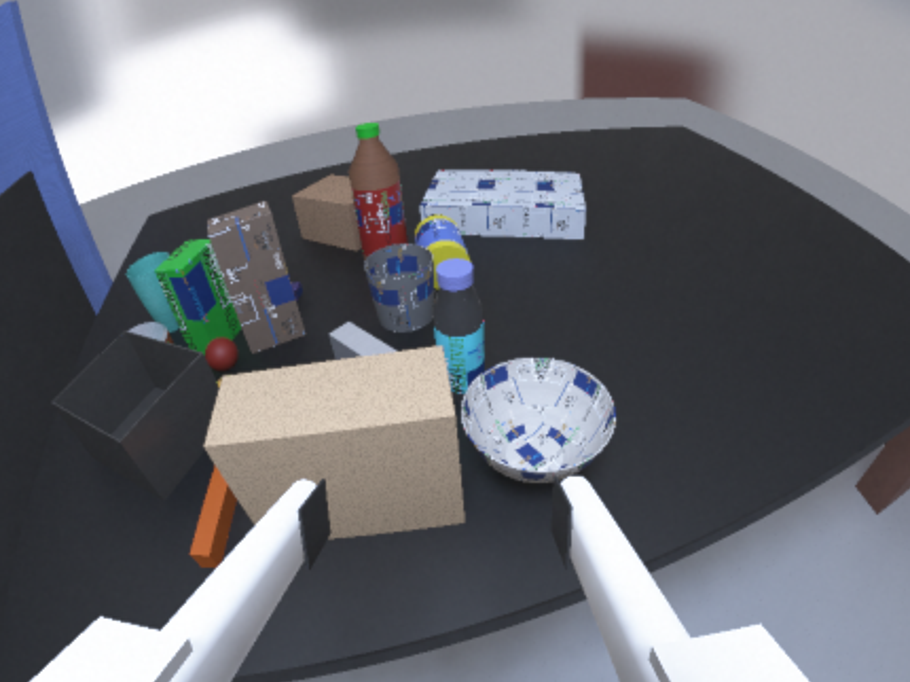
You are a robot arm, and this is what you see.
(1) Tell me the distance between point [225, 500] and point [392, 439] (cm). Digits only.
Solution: 19
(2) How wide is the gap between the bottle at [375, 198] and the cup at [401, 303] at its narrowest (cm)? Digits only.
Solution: 8
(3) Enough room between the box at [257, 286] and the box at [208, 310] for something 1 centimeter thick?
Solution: yep
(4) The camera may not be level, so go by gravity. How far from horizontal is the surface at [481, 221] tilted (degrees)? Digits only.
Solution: 90
